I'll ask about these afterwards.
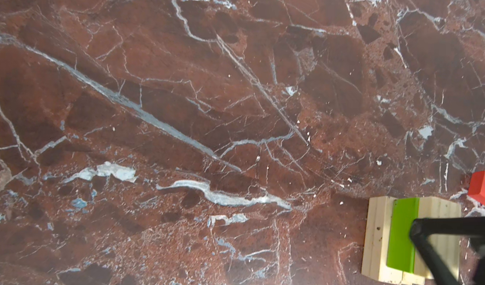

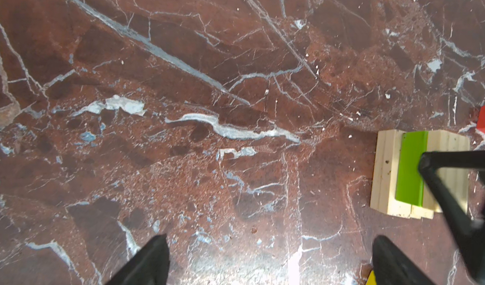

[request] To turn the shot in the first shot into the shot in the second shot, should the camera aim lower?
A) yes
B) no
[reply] A
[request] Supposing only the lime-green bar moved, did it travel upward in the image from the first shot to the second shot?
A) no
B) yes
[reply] B
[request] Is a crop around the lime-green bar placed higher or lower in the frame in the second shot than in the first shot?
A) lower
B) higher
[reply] B
